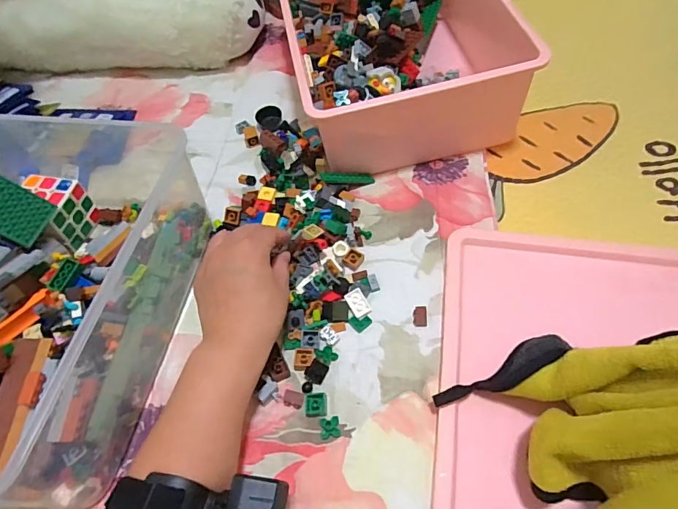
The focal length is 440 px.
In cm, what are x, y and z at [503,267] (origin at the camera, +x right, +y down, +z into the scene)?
(15.5, 1.2, 41.6)

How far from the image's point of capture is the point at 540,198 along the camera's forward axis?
460mm

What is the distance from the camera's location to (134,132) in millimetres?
565

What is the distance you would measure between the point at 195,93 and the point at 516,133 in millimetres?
424

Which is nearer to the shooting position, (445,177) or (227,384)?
(227,384)

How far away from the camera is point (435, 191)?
47.6cm

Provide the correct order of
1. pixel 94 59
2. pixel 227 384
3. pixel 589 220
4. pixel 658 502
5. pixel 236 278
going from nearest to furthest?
pixel 658 502 < pixel 227 384 < pixel 236 278 < pixel 589 220 < pixel 94 59

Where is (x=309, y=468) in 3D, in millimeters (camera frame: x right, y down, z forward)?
(-22, 160, 330)

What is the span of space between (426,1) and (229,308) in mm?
514

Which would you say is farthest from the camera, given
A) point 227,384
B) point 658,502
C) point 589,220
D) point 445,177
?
point 445,177

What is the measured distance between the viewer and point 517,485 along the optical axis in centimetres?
31.9

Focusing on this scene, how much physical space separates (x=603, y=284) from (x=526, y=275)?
0.067 metres

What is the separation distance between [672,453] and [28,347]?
46.5 centimetres

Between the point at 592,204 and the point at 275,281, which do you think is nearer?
the point at 275,281

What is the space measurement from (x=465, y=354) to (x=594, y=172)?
259mm

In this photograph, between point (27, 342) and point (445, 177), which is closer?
point (27, 342)

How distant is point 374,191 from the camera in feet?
1.592

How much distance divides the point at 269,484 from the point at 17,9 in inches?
26.90

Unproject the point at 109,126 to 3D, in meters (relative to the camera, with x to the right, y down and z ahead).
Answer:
(-0.287, -0.160, 0.552)

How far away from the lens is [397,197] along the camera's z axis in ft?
1.559

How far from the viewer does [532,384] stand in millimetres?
320

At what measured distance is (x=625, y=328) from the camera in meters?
0.381

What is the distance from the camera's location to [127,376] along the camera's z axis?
0.361 metres
